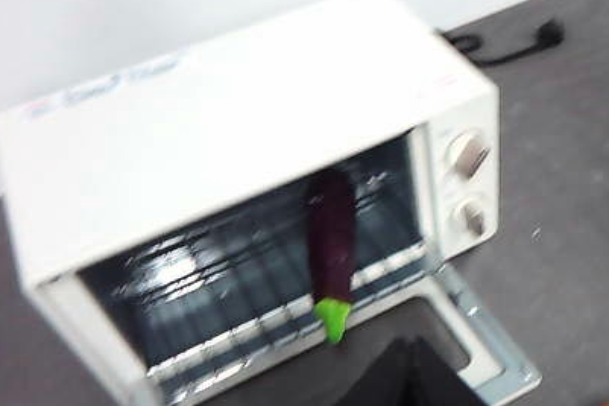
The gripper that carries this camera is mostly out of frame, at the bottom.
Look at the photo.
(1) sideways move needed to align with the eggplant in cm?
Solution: 6 centimetres left
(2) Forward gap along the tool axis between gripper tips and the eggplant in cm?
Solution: 42 centimetres
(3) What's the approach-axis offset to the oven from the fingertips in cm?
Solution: 42 centimetres
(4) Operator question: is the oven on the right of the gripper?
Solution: nope
